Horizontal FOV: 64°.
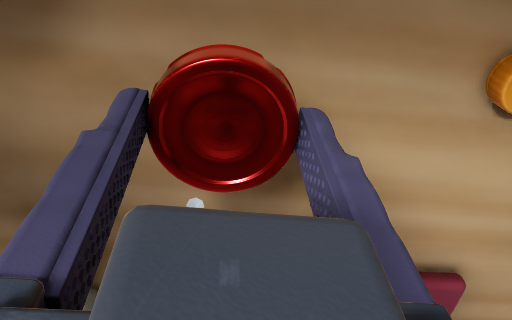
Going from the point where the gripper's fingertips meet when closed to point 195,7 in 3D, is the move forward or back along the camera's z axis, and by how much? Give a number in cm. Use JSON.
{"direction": "forward", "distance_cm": 7.1}

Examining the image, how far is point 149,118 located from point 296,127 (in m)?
0.056

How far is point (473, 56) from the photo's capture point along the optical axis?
0.265m

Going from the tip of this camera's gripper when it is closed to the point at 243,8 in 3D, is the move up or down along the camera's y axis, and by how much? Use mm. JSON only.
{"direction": "up", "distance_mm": 72}

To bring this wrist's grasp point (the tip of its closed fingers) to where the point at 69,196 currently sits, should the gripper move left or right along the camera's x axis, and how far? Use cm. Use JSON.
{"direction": "left", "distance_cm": 3.1}

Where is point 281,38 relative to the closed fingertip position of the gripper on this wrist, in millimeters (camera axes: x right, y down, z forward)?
(29, -57, 84)

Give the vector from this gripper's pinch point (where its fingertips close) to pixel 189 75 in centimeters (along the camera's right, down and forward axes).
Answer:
(-1.0, -1.2, -2.4)

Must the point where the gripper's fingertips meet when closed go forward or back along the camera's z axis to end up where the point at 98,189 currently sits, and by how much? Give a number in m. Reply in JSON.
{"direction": "back", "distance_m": 0.065}

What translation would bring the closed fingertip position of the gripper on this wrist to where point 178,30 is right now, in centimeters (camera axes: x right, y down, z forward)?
(-3.4, -6.0, 7.7)

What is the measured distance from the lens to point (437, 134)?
0.294 m

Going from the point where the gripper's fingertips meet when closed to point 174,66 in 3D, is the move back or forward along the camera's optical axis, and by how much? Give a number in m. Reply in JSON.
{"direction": "back", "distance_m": 0.019}

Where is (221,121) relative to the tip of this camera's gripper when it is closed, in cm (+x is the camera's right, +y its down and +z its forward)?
(0.0, 0.3, -1.3)

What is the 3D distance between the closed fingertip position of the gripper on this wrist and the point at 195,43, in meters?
0.101

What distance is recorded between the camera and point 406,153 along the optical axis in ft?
0.989

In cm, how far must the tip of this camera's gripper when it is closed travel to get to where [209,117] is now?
1.5

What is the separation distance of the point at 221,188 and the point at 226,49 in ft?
0.186

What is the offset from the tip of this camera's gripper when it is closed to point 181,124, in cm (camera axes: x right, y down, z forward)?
(-1.5, 0.4, -1.2)

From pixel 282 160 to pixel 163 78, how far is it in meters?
0.056

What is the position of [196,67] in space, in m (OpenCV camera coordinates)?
(-0.021, -0.032, 0.142)

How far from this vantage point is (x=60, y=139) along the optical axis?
0.913ft
